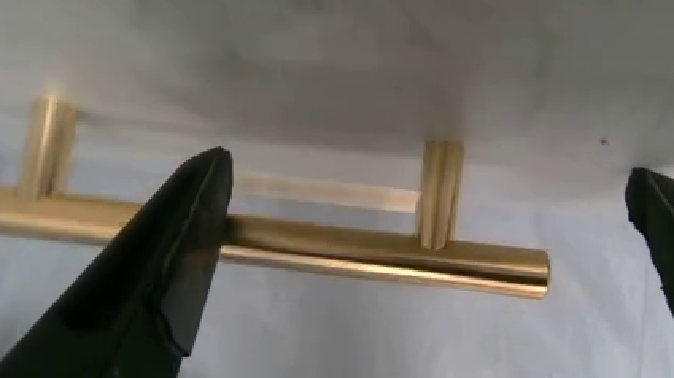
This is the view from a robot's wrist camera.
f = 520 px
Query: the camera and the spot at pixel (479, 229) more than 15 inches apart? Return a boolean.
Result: True
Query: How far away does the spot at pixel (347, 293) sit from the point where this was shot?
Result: 20 inches
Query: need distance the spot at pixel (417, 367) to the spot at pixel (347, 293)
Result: 4 inches
